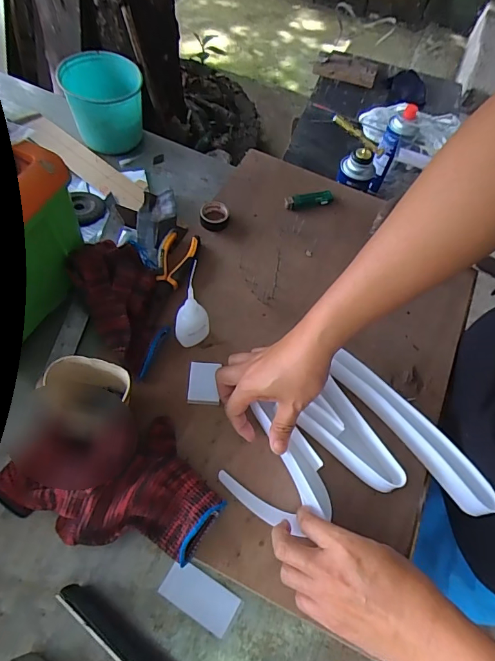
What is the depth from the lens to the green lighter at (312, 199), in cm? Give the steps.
Opposite edges: (284, 204), (333, 197)
Physical size across the line of sight ≈ 8.0 cm
Apparent size = √((333 − 284)² + (204 − 197)²) = 49 px
Focal length ≈ 420 px
Depth = focal length × physical size ÷ apparent size = 420 × 8.0 ÷ 49 = 68.6 cm
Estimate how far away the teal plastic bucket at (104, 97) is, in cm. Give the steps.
Opposite edges: (100, 50), (100, 154)
Physical size across the line of sight ≈ 17.2 cm
Apparent size = 154 − 50 = 104 px
Depth = focal length × physical size ÷ apparent size = 420 × 17.2 ÷ 104 = 69.5 cm
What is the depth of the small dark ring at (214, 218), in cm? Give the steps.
Opposite edges: (214, 201), (214, 231)
Physical size across the line of sight ≈ 4.7 cm
Apparent size = 231 − 201 = 30 px
Depth = focal length × physical size ÷ apparent size = 420 × 4.7 ÷ 30 = 65.8 cm
